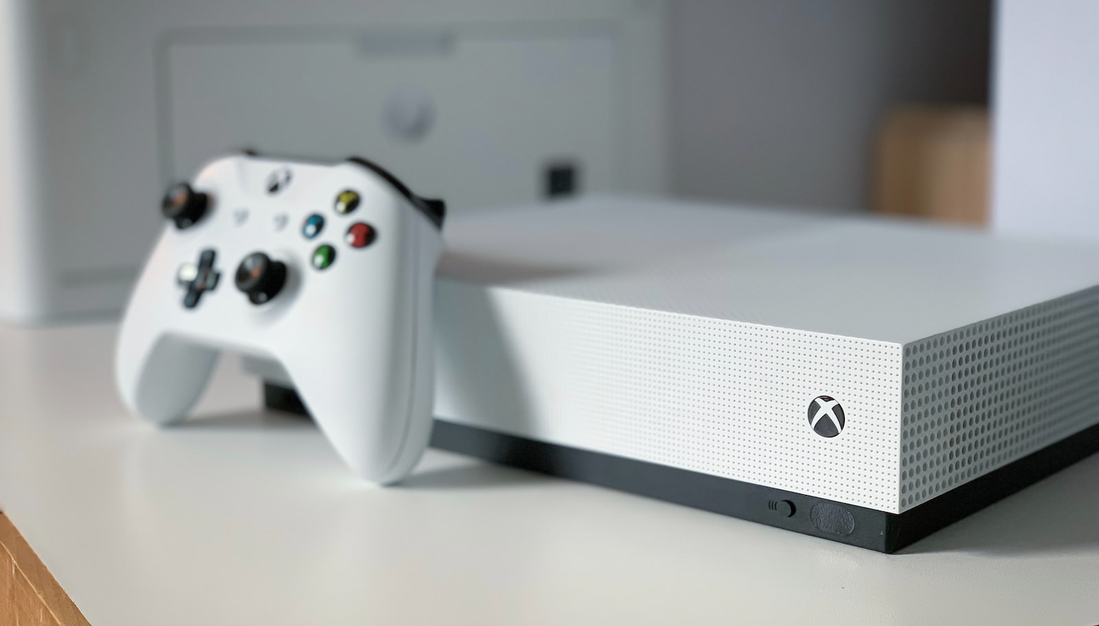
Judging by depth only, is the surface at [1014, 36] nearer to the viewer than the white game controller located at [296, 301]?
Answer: No
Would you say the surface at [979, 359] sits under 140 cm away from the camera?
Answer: Yes
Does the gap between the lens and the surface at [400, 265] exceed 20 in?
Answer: Yes
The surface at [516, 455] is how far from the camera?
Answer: 92.6 cm.
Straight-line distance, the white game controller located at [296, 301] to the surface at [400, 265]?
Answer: Roughly 5.4 cm.
